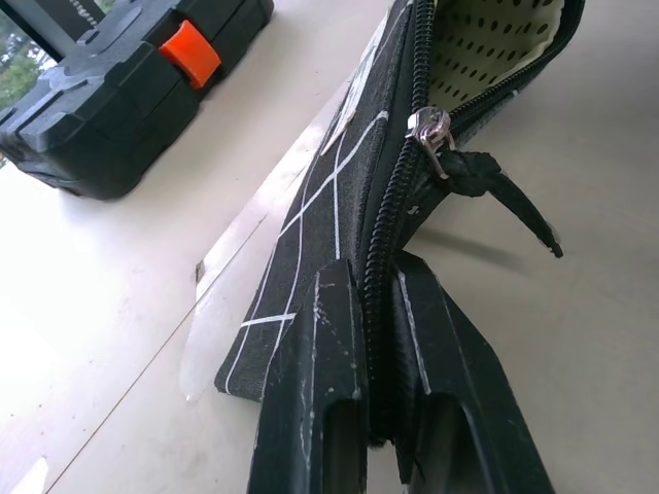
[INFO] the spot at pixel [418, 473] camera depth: 64 millimeters
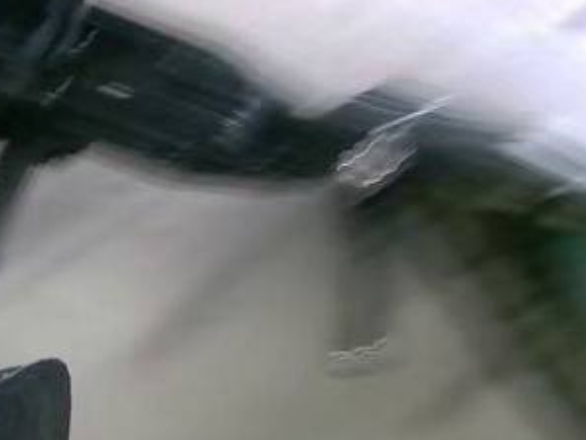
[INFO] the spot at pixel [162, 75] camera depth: 211 millimeters
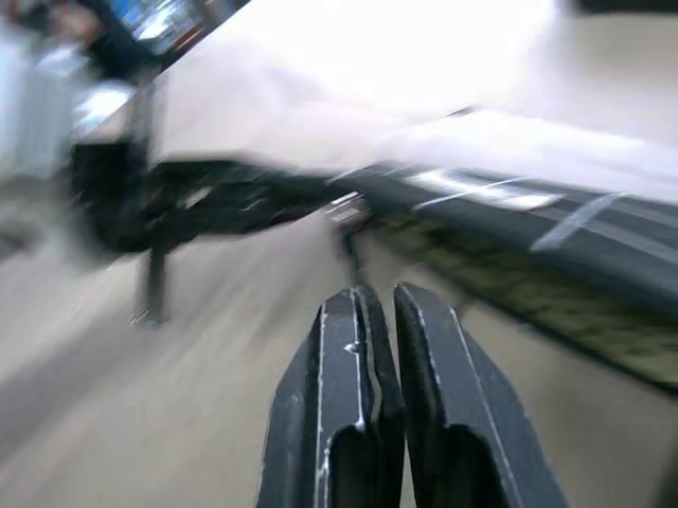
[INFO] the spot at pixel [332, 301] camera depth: 83 millimeters
